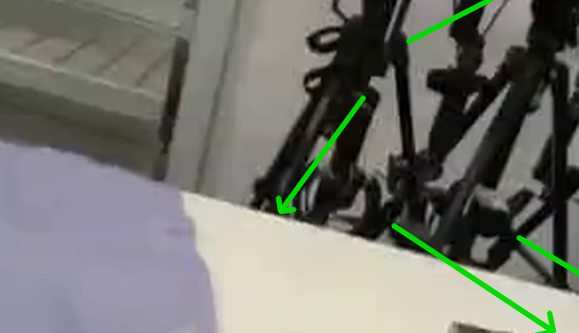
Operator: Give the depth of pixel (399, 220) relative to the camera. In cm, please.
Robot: 113.3 centimetres
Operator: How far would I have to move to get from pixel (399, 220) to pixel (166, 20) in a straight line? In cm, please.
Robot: 56.5 centimetres
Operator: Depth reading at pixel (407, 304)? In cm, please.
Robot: 47.1 centimetres
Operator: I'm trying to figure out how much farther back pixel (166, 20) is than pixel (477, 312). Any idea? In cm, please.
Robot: 75.7 centimetres
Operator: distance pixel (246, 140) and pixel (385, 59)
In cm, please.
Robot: 49.9 centimetres
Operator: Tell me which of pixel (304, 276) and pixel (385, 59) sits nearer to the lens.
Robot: Pixel (304, 276)
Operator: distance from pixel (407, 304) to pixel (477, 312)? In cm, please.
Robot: 6.0 centimetres
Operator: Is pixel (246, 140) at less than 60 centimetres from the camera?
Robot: No
